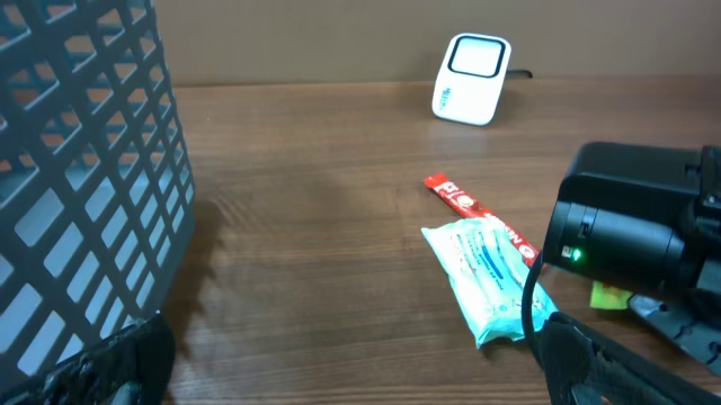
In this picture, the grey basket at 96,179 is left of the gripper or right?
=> left
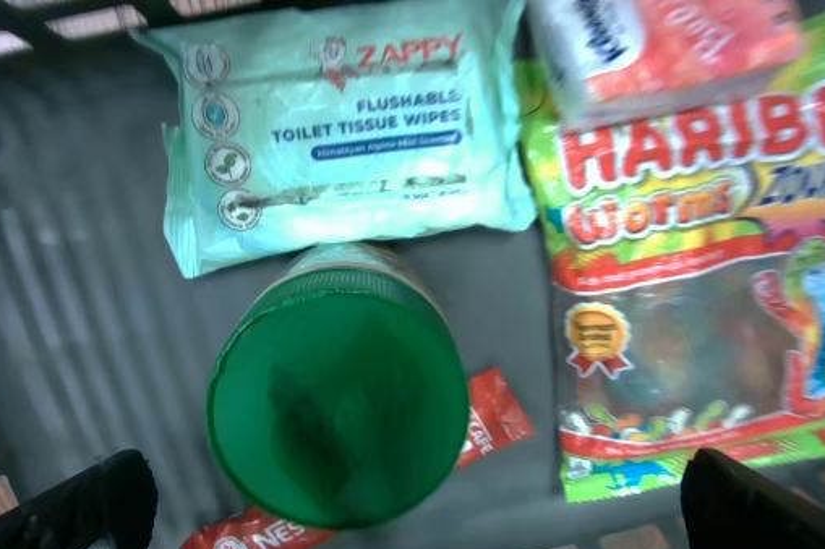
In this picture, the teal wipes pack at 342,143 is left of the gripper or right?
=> left
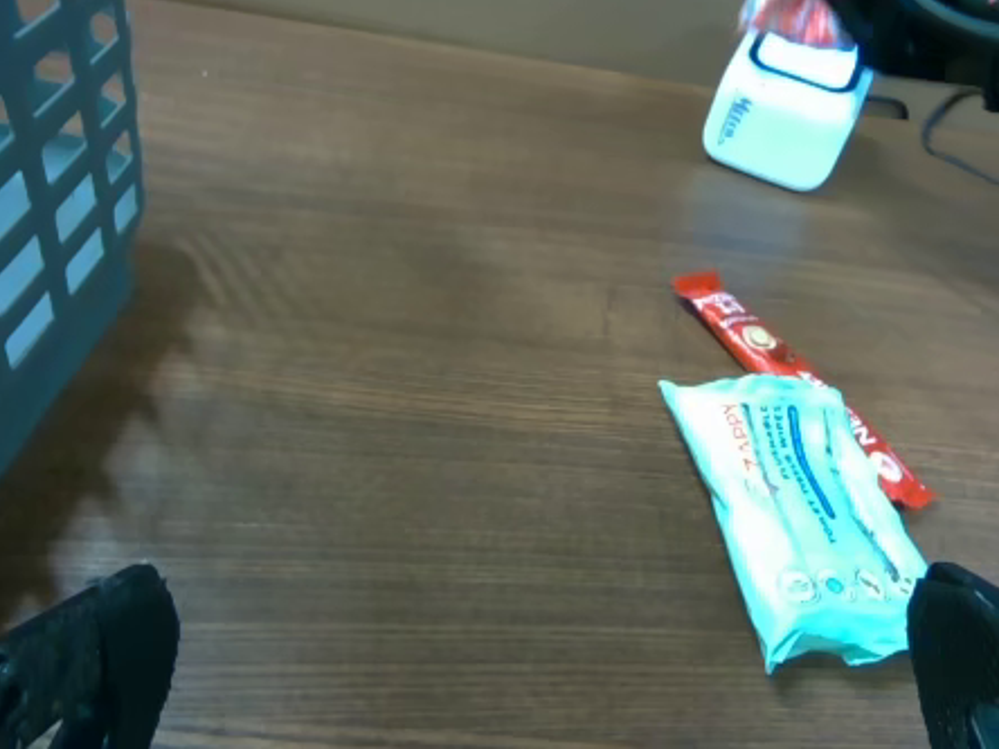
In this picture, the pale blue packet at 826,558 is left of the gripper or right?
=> right
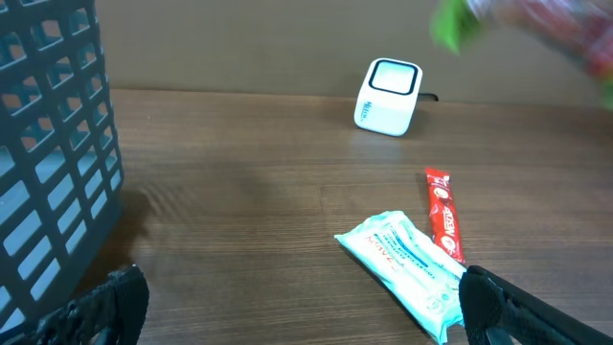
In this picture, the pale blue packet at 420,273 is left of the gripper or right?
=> right
